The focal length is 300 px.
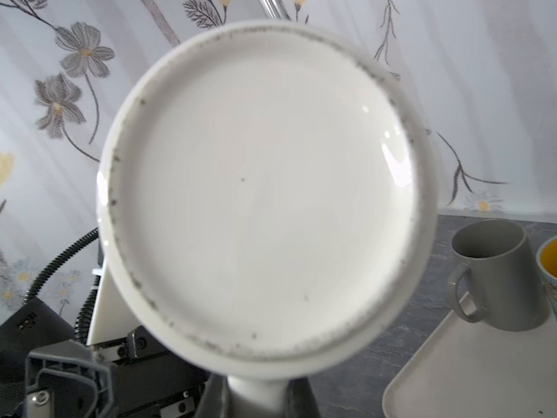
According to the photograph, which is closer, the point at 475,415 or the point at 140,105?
the point at 140,105

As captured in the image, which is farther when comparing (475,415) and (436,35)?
(436,35)

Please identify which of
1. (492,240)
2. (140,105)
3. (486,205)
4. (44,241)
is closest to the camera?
(140,105)

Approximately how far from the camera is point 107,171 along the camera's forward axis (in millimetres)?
59

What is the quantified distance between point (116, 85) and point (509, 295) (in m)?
0.760

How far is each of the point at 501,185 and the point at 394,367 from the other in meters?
0.396

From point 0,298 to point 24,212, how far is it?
0.541 feet

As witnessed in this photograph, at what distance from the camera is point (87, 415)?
140 mm

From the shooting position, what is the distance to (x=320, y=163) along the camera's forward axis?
0.063m

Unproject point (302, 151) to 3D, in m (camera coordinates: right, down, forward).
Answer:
(0.005, -0.011, 0.063)

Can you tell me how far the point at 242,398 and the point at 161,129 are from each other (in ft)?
0.198

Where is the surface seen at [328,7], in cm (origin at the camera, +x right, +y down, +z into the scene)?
(10.8, -41.7, 66.4)

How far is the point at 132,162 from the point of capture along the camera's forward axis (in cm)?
6.1

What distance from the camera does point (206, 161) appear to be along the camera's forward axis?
62mm

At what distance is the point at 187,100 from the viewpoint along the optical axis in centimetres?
6.3

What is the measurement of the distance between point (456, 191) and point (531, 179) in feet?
0.462

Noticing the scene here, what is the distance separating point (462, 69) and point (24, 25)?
0.827 metres

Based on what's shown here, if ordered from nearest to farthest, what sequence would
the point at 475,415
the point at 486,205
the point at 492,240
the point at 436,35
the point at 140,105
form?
the point at 140,105 → the point at 475,415 → the point at 492,240 → the point at 436,35 → the point at 486,205

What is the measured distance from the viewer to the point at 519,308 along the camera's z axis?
391 mm

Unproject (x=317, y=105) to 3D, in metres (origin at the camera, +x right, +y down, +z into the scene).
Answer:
(0.008, -0.021, 0.064)

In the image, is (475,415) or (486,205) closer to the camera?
(475,415)

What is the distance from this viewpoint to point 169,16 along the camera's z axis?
66.0 cm

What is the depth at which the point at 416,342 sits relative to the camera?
1.537 ft
